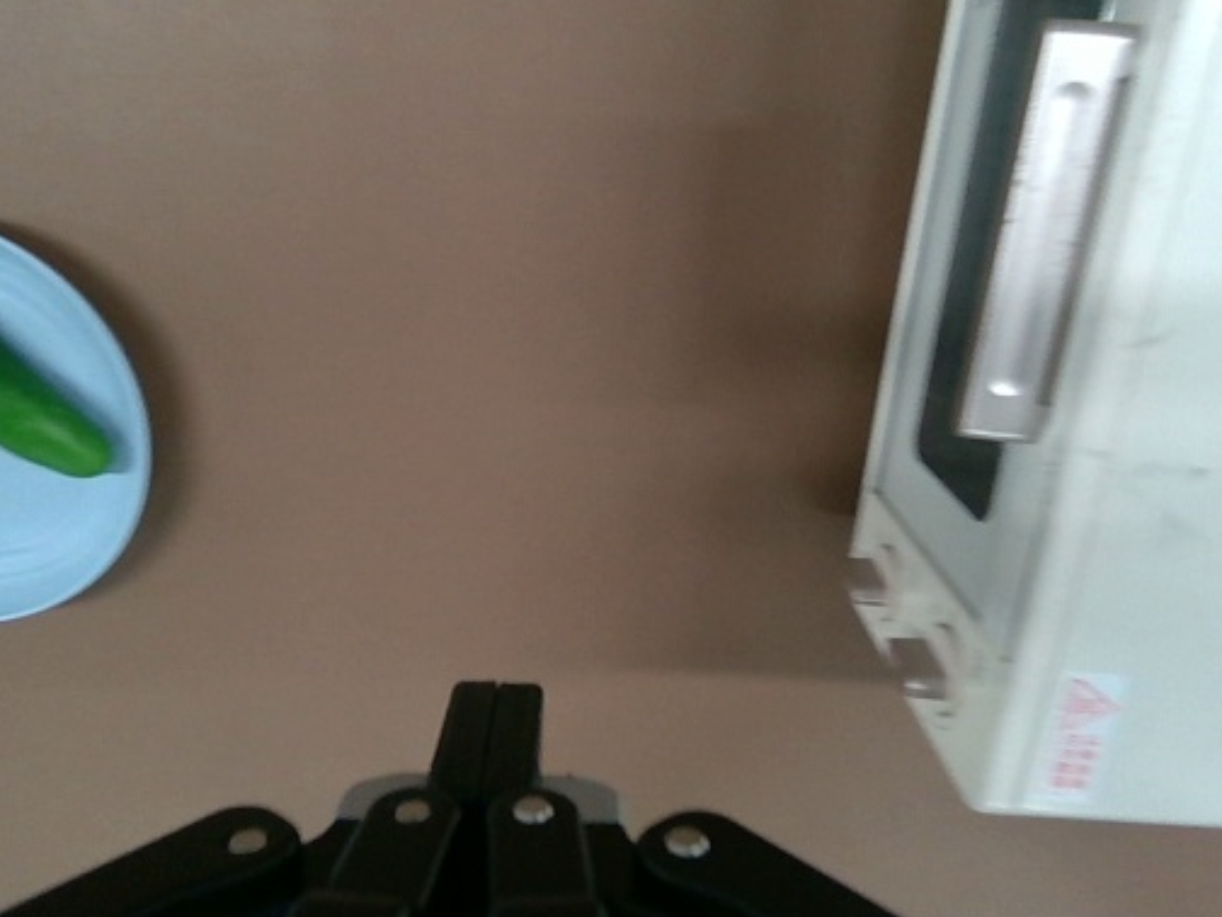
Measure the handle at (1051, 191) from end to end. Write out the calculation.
Real size ≈ 13.2 cm
Edges: (992, 437), (1093, 22)
Size in pixels = √((1093 - 992)² + (437 - 22)²) = 427 px
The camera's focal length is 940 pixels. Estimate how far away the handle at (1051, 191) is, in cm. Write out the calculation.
Depth = focal length × real size / size in pixels = 940 × 13.2 / 427 = 29.1 cm
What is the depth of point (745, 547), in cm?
53.3
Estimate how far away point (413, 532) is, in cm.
52.5
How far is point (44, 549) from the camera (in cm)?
51.3
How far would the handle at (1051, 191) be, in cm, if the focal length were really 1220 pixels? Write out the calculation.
Depth = focal length × real size / size in pixels = 1220 × 13.2 / 427 = 37.7 cm
